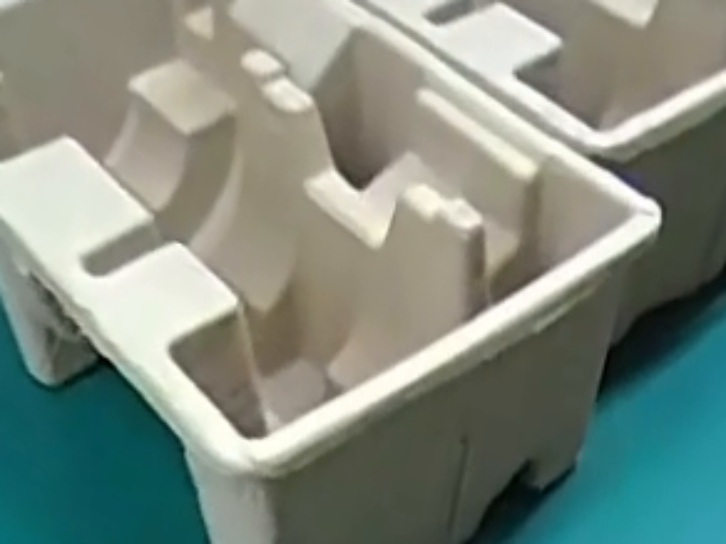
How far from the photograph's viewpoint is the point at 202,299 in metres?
0.376

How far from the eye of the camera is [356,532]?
1.335ft

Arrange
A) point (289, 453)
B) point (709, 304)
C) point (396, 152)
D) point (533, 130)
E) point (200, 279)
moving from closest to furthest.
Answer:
point (289, 453) → point (200, 279) → point (533, 130) → point (396, 152) → point (709, 304)

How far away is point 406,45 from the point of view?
45.0 cm

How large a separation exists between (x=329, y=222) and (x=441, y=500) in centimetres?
9.1

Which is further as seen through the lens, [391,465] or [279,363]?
[279,363]

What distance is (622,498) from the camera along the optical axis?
0.497 meters

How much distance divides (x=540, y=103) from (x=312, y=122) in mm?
71

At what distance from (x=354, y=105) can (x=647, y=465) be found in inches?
6.41

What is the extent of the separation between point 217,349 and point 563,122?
0.121m

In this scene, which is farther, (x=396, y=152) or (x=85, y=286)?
(x=396, y=152)

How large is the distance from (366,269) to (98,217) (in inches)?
3.43

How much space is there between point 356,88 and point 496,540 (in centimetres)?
15.4

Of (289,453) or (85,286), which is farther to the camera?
(85,286)

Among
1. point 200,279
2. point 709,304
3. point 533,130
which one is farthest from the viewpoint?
point 709,304

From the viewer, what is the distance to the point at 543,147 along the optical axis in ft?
1.359

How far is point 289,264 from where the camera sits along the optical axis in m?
0.470

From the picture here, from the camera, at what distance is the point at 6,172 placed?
411mm

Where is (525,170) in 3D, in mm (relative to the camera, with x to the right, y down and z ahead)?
(47, -30, 417)

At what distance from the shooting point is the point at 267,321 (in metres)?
0.488

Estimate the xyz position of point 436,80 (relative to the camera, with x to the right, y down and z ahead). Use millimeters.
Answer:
(22, -58, 440)

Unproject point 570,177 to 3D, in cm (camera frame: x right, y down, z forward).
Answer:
(5.9, -2.7, 41.0)

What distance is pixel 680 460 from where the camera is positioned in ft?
1.735
